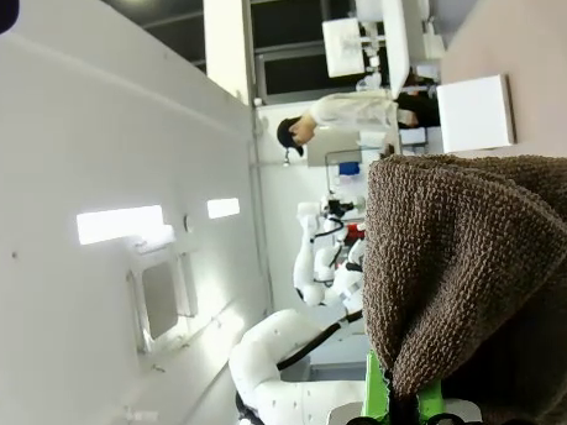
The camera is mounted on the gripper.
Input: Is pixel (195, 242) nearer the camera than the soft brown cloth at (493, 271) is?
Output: No
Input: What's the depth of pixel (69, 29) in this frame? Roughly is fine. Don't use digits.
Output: Eight feet
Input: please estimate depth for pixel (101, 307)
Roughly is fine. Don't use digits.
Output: Eight feet
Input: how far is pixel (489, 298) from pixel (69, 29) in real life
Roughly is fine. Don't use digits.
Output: Nine feet
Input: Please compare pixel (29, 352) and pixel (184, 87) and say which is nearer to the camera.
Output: Pixel (29, 352)
